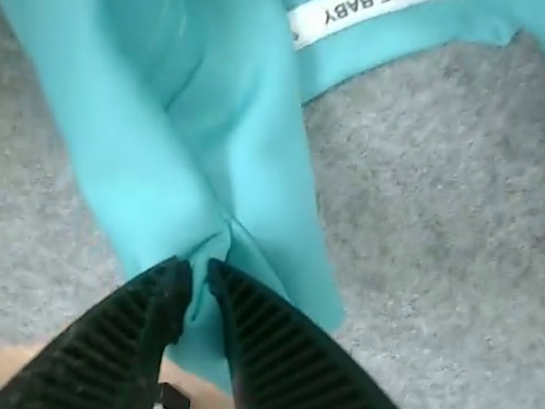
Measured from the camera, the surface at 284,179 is 14 cm away.
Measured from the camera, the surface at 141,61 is 13 cm away.
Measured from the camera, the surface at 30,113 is 14 cm away.
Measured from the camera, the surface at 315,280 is 16 cm away.
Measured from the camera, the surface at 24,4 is 13 cm away.
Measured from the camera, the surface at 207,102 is 14 cm away.
